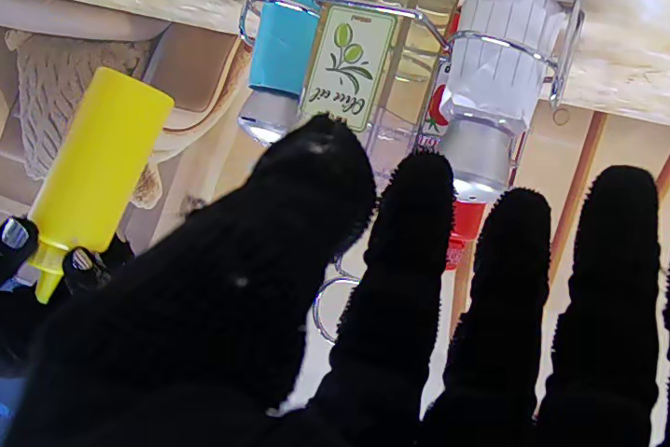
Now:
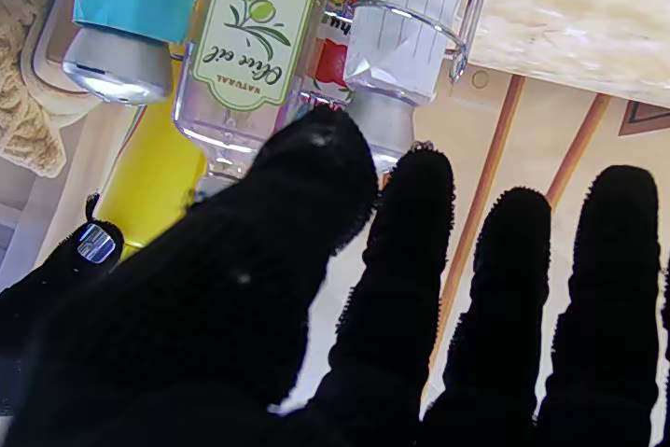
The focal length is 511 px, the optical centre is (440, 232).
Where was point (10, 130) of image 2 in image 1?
hidden
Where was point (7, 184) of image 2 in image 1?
hidden
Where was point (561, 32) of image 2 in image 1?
[665, 73]
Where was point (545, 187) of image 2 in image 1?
hidden
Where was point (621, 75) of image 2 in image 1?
out of view
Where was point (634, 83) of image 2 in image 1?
out of view
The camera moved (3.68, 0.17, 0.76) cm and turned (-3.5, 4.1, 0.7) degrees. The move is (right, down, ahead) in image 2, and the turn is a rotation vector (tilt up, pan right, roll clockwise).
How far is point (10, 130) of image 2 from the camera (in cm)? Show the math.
Match in image 1: hidden, so can't triangulate
Estimated depth ≈ 47.3 cm
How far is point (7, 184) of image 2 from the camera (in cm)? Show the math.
Match in image 1: hidden, so can't triangulate
Estimated depth ≈ 47.4 cm
